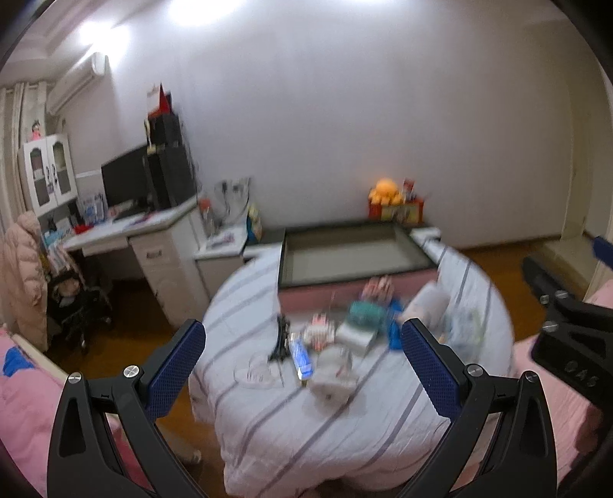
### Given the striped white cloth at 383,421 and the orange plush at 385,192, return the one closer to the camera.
Of the two, the striped white cloth at 383,421 and the orange plush at 385,192, the one nearest the camera is the striped white cloth.

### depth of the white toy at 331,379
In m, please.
Seen from the camera, the white toy at 331,379 lies at a depth of 0.217 m.

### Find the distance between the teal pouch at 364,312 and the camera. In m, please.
The teal pouch at 364,312 appears at a camera distance of 0.309 m.

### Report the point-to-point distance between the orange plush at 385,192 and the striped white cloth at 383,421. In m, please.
Between the orange plush at 385,192 and the striped white cloth at 383,421, the distance is 1.272 m.

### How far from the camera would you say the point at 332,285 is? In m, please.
From the viewpoint of this photo, the point at 332,285 is 0.358 m away.

